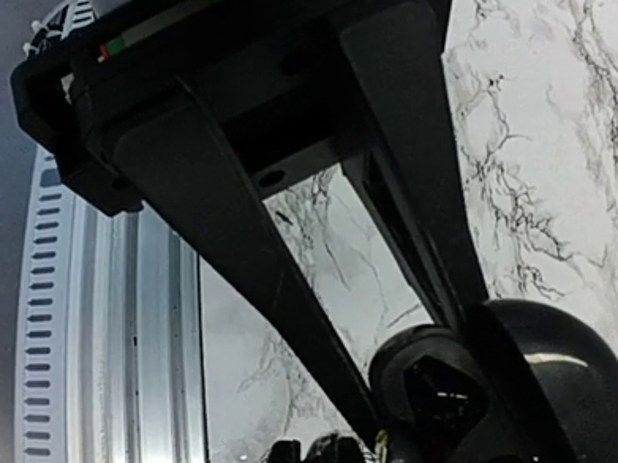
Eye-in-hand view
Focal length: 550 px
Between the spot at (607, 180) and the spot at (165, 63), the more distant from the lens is the spot at (607, 180).
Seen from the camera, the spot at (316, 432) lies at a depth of 29.3 centimeters.
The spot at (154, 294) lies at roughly 33.0 centimeters from the camera.
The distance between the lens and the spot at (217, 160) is 9.3 centimeters.
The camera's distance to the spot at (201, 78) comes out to 9.7 centimeters.
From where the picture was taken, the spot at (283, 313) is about 9.5 centimeters away.
